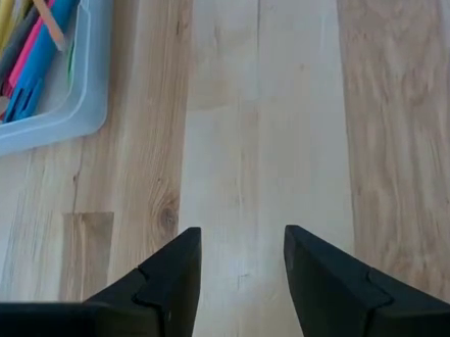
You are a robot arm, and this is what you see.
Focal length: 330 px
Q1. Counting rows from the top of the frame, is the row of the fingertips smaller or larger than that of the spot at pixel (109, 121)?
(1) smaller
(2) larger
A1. 2

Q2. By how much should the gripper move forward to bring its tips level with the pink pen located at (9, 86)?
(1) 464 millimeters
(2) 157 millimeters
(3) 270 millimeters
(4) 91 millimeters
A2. 2

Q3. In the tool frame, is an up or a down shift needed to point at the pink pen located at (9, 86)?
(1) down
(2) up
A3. 2

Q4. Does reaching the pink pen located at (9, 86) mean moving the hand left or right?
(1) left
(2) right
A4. 1

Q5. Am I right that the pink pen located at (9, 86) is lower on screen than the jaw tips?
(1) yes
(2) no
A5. 2

